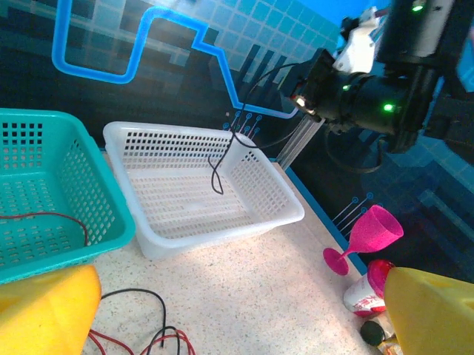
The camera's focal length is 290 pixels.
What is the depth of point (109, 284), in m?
0.405
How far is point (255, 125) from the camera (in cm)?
79.2
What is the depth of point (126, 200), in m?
0.395
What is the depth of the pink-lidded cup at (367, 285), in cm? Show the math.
True size ≈ 11.6 cm
Edges: (361, 316), (372, 261)
Apparent size = √((372 − 361)² + (316 − 261)²) = 56 px
Depth = focal length × true size / apparent size = 290 × 11.6 / 56 = 60.1 cm
